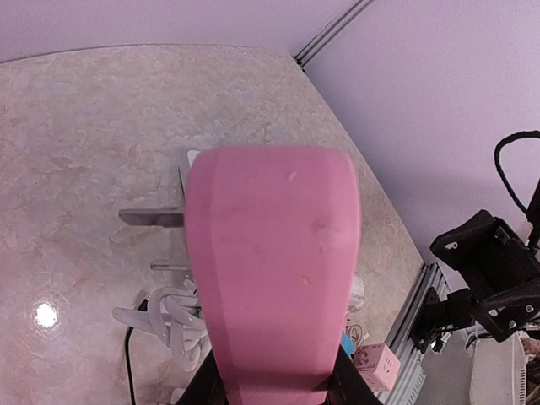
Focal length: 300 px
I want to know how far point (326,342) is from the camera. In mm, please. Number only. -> 61
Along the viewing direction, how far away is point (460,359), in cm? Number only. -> 66.9
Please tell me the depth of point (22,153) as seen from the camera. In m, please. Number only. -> 0.263
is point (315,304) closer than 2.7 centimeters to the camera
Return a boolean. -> False
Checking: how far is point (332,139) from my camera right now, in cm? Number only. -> 69.9
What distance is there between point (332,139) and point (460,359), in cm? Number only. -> 73.4
